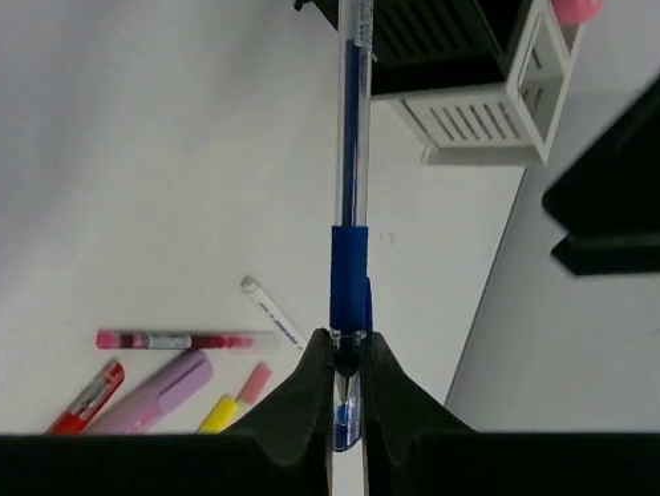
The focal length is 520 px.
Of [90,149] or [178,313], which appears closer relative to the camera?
[90,149]

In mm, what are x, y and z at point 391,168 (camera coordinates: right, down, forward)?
(59, -76, 504)

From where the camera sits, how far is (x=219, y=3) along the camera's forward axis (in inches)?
13.84

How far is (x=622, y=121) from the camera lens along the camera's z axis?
0.305 feet

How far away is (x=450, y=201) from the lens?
0.592 meters

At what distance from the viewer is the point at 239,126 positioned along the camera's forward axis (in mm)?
371

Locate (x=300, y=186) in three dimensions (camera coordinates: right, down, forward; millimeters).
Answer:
(-23, -48, 419)

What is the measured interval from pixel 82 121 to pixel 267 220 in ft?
0.470

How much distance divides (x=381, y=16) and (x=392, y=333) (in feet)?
0.968

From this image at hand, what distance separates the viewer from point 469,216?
2.057ft

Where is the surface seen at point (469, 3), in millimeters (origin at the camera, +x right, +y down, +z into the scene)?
(89, -156, 335)

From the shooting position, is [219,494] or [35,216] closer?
[219,494]

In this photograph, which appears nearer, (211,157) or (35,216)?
(35,216)

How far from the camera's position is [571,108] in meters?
0.828

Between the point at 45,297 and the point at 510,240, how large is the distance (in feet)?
2.107

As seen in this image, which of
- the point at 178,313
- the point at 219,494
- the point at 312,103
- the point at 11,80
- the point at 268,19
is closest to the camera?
the point at 219,494

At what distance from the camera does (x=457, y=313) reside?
627 mm

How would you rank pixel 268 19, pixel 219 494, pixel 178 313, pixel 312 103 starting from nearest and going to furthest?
pixel 219 494
pixel 178 313
pixel 268 19
pixel 312 103

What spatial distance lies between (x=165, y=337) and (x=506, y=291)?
1.749 feet

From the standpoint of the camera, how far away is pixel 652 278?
2.085 ft

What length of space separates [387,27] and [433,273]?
0.276 meters

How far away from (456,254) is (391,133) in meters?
0.185

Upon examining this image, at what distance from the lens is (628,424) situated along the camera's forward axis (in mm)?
570
